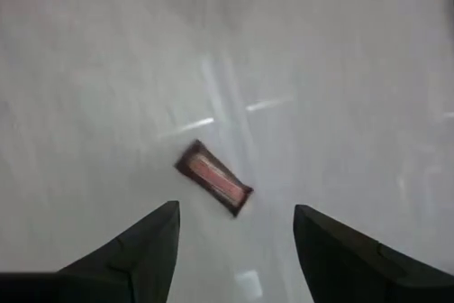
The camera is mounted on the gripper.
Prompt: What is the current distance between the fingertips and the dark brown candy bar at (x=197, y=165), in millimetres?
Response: 199

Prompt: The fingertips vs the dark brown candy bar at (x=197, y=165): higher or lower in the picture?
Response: lower

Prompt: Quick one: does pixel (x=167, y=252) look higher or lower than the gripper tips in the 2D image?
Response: lower

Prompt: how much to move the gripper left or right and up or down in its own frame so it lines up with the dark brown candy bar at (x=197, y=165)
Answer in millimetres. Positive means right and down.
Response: [-26, 54]

